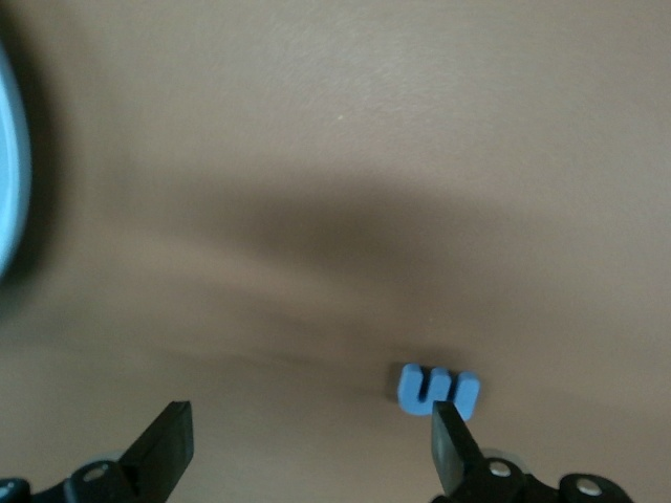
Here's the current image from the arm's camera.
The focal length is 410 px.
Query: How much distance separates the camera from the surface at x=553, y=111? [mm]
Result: 167 mm
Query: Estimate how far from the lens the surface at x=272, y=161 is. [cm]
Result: 17.5 cm
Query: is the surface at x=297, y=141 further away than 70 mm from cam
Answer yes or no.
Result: yes
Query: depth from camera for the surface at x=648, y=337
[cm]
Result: 19.4 cm
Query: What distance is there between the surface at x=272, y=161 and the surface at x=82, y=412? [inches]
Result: 6.5 in
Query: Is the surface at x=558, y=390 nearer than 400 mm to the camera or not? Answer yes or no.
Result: yes
